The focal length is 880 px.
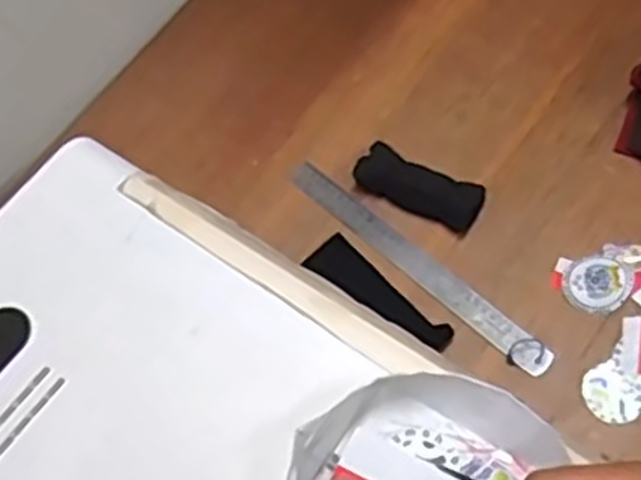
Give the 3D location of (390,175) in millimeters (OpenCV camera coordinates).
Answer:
(69, -63, 868)

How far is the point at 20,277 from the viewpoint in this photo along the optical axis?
2.312 feet

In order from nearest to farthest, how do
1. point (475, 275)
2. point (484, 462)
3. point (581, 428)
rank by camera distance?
point (484, 462) < point (581, 428) < point (475, 275)

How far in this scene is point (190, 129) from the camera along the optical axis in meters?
0.988

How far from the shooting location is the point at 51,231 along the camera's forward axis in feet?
2.341

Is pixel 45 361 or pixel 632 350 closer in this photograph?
pixel 45 361

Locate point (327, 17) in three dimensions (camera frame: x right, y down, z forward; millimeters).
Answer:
(10, -255, 1036)

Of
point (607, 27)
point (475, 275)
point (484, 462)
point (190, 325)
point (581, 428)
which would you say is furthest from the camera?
point (607, 27)

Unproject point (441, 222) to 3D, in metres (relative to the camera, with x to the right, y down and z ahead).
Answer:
(0.117, -0.018, 0.851)

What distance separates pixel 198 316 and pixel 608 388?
1.171 ft

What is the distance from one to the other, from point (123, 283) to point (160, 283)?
0.091 feet

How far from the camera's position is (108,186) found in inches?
28.81

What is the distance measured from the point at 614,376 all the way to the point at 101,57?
844mm

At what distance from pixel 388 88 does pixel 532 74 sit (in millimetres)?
153

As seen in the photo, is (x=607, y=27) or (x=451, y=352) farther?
(x=607, y=27)

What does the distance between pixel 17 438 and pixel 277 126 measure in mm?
434

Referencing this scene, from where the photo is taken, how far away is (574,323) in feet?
2.553

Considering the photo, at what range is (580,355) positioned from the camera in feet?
2.509

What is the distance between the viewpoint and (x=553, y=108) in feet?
2.866

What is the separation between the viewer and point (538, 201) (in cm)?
83.7

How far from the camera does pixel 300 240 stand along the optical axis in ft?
2.855

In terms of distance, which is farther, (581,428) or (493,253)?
(493,253)

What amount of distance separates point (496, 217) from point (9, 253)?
1.376ft
